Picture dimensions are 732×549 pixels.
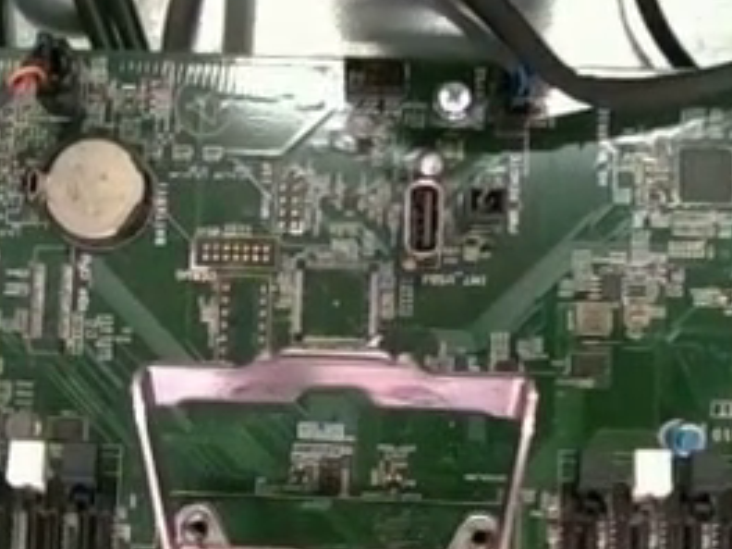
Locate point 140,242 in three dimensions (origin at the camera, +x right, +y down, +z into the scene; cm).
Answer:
(-4.5, -0.6, 22.2)

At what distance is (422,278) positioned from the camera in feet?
0.73

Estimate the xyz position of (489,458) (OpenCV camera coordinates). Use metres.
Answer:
(0.024, 0.037, 0.216)

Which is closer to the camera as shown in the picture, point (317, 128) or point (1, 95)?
point (1, 95)

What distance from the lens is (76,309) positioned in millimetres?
220

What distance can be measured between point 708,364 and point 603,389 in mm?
22

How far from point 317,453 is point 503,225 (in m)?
0.06

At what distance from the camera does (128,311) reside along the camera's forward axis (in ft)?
0.72

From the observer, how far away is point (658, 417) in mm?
218

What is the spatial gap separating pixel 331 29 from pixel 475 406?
0.11m

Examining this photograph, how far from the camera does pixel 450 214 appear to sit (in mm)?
224

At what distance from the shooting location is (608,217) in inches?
8.81

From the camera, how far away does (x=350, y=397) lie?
0.713 ft

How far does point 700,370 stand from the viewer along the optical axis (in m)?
0.22

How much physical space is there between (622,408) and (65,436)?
11.0 cm
